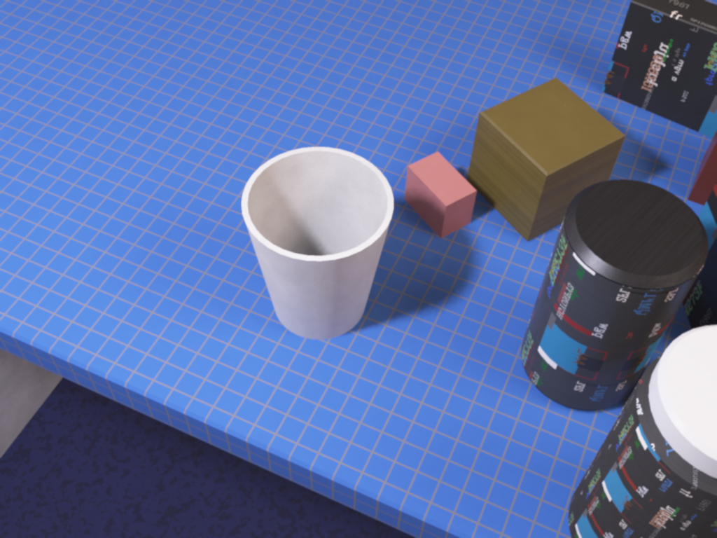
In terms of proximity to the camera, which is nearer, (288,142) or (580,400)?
(580,400)

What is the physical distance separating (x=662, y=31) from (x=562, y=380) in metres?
0.267

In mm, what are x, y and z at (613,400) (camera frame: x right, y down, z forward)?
(138, 71, 458)

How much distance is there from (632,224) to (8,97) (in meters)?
0.449

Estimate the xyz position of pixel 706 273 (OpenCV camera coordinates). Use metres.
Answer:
(0.198, 0.003, 0.480)

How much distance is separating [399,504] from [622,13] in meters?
0.459

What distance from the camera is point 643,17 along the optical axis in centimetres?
56.8

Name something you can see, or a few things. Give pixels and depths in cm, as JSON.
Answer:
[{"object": "block", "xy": [440, 194], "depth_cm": 52.0}]

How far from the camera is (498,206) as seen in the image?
0.548 meters

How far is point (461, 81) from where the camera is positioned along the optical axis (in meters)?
0.632

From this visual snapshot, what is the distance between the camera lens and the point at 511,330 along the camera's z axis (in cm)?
49.8

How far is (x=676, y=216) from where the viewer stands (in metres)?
0.393

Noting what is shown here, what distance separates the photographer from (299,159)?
0.459 metres

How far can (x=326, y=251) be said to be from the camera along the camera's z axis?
51.1 centimetres

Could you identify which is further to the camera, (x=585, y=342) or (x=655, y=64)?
(x=655, y=64)

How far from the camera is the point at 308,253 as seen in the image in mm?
510

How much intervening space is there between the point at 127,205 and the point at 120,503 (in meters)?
0.841

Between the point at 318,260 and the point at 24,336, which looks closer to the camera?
the point at 318,260
